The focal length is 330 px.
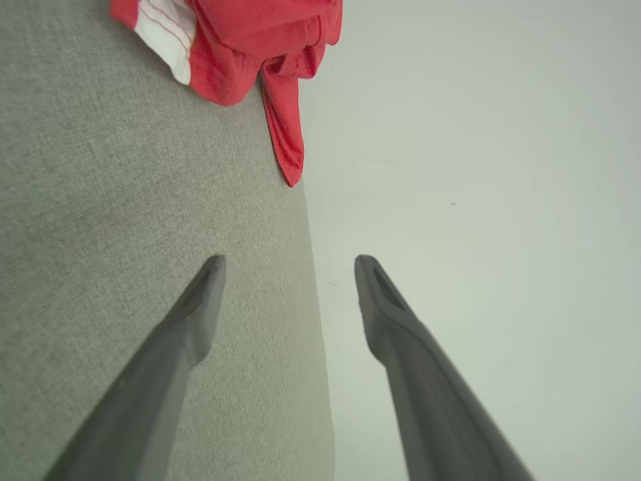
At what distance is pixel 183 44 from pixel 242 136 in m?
0.086

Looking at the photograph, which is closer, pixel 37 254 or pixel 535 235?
pixel 37 254

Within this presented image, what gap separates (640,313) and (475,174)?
41.8 centimetres

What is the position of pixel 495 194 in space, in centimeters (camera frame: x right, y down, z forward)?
(29.2, -7.8, 57.5)

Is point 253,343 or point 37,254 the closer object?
point 37,254

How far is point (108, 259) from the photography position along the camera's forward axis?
0.388 feet

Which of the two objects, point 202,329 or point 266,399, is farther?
point 266,399

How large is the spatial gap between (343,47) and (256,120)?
34.4 centimetres

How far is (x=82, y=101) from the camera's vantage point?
0.104m

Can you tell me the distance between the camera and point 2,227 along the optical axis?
84mm

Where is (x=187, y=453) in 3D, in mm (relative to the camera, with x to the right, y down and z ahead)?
(-72, 116, 170)

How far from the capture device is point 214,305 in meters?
0.086

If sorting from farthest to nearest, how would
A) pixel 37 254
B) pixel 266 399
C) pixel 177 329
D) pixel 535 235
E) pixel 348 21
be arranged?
pixel 535 235
pixel 348 21
pixel 266 399
pixel 37 254
pixel 177 329

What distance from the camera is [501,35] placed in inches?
18.46

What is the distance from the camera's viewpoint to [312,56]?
23.7cm

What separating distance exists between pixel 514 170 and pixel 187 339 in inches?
23.83

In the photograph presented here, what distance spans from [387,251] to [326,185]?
0.583 feet

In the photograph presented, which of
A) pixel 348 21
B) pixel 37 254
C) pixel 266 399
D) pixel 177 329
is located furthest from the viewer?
pixel 348 21

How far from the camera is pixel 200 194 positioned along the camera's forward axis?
0.169 metres

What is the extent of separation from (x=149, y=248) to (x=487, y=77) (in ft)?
1.774

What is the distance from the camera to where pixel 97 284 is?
0.377 feet

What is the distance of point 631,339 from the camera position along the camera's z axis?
66.3 centimetres

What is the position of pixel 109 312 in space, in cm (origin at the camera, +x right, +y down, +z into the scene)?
(-8.3, 2.8, 12.0)
